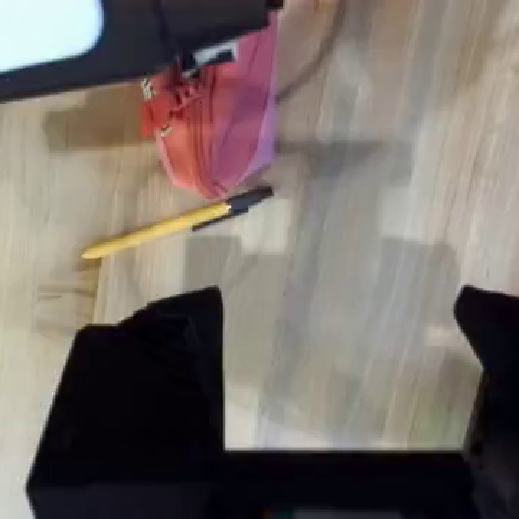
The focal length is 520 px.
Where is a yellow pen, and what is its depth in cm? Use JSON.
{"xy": [235, 206], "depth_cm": 37.4}
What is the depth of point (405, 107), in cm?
36.2
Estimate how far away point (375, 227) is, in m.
0.372
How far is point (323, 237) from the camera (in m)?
0.376
